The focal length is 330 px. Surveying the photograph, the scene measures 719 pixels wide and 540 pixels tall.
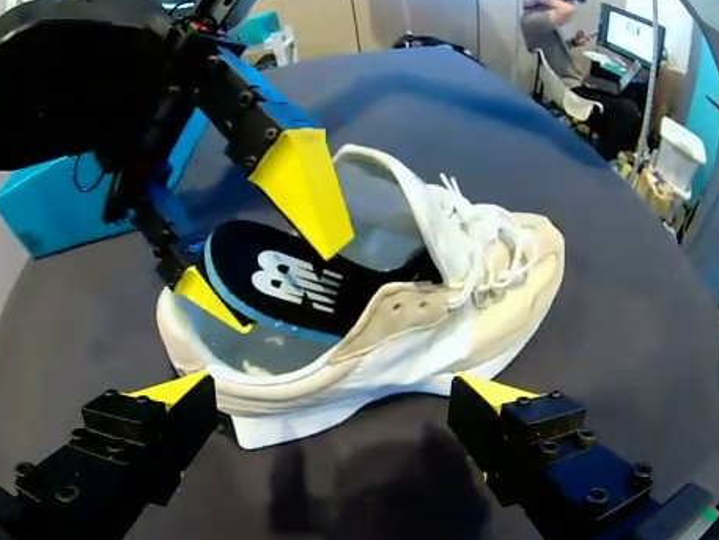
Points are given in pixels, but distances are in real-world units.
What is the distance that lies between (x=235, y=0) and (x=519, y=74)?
2239 millimetres

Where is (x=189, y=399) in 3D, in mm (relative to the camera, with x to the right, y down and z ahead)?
(-48, 38, 81)

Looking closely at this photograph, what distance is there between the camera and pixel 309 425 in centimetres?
19.9

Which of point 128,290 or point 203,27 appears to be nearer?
point 203,27

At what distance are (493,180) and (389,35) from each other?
2037 mm

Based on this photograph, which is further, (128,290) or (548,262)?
(128,290)

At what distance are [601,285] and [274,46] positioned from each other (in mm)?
1893

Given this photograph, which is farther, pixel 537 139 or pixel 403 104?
pixel 403 104

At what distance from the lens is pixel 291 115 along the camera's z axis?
0.322 ft

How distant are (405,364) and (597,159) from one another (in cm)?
44.6

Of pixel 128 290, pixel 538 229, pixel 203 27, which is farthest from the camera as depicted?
pixel 128 290

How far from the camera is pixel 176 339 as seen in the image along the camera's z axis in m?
0.138

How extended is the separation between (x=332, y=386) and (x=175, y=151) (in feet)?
1.490

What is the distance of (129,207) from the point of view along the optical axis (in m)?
0.133

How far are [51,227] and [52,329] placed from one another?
0.560 feet

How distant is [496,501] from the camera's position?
16.2 cm

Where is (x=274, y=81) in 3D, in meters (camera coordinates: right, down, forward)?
(-0.203, -0.463, 0.705)

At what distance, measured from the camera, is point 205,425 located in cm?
9.0

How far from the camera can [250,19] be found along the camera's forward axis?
1359 mm

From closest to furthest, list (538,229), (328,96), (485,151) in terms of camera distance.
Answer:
(538,229) < (485,151) < (328,96)

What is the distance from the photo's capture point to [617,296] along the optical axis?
244mm

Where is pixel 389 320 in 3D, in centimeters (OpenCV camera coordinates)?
(1.3, 2.2, 14.5)

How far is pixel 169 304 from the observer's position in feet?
0.465
